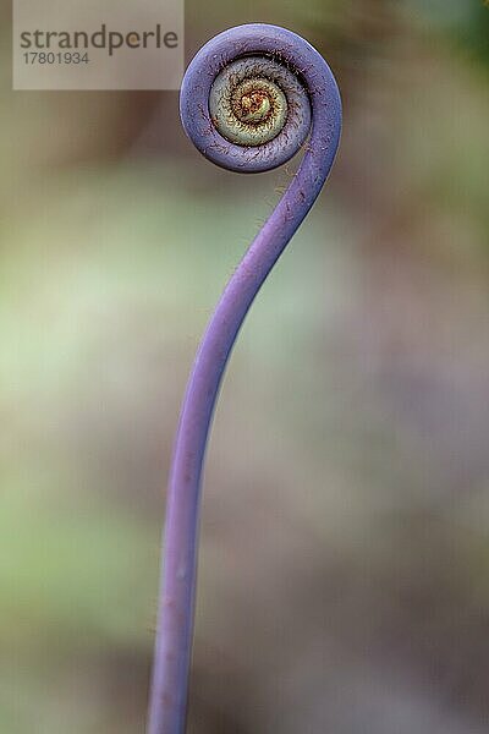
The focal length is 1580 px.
Depth estimate for the spiral coil located at (257,98), please.
A. 5.7 inches
B. 9.9 inches
Answer:
B.
Estimate the camera's range to the spot at pixel (218,66).
A. 17.8 inches
B. 9.8 inches
C. 5.4 inches
D. 3.0 inches
Answer:
B.
So how far away from us is the spot at pixel (171,573) in this picture?
A. 2.1 inches
B. 9.8 inches
C. 4.5 inches
Answer:
B.
distance from the spot at pixel (291,125) to the spiral coil located at (257,98)?
Answer:
0.3 inches
